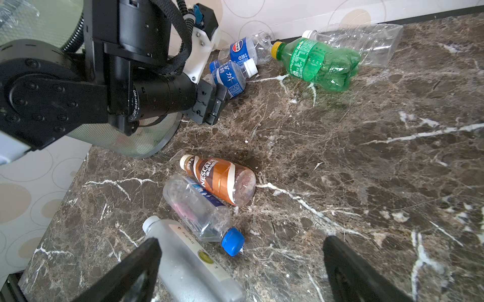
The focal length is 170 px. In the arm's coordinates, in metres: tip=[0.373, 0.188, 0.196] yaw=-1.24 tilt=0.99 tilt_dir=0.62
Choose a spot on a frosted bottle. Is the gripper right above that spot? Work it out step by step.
Frosted bottle: pixel (188, 261)
Spot straight below the gripper: (290, 241)
Error right in the image ≈ -0.140 m
Error up in the image ≈ -0.022 m
Image right, in the arm's axes = (cos(yaw), sin(yaw)) = (cos(-1.24), sin(-1.24)) = (0.325, -0.946)
Image up, in the arm's axes = (-sin(yaw), cos(yaw)) = (0.946, 0.325)
Move = error right × image right + error up × image up = -0.140 × (0.325, -0.946) + (-0.022) × (0.946, 0.325) = (-0.066, 0.125) m
New position = tip + move = (0.373, 0.188) + (-0.066, 0.125) = (0.307, 0.313) m
Length of the move = √((-0.066)² + 0.125²) = 0.141 m
Lined up (within 0.02 m)? 0.141 ≥ 0.02, so no
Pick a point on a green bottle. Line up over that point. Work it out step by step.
Green bottle: pixel (319, 62)
Spot straight below the gripper: (290, 241)
Error right in the image ≈ 0.088 m
Error up in the image ≈ 0.244 m
Image right, in the arm's axes = (cos(yaw), sin(yaw)) = (cos(-1.24), sin(-1.24)) = (0.325, -0.946)
Image up, in the arm's axes = (-sin(yaw), cos(yaw)) = (0.946, 0.325)
Move = error right × image right + error up × image up = 0.088 × (0.325, -0.946) + 0.244 × (0.946, 0.325) = (0.259, -0.004) m
New position = tip + move = (0.373, 0.188) + (0.259, -0.004) = (0.632, 0.184) m
Length of the move = √(0.259² + (-0.004)²) = 0.259 m
Already lined up (within 0.02 m)? 0.259 ≥ 0.02, so no
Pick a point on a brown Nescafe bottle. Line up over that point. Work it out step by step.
Brown Nescafe bottle: pixel (219, 178)
Spot straight below the gripper: (290, 241)
Error right in the image ≈ -0.083 m
Error up in the image ≈ 0.081 m
Image right, in the arm's axes = (cos(yaw), sin(yaw)) = (cos(-1.24), sin(-1.24)) = (0.325, -0.946)
Image up, in the arm's axes = (-sin(yaw), cos(yaw)) = (0.946, 0.325)
Move = error right × image right + error up × image up = -0.083 × (0.325, -0.946) + 0.081 × (0.946, 0.325) = (0.050, 0.105) m
New position = tip + move = (0.373, 0.188) + (0.050, 0.105) = (0.423, 0.293) m
Length of the move = √(0.050² + 0.105²) = 0.116 m
Already lined up (within 0.02 m)? 0.116 ≥ 0.02, so no
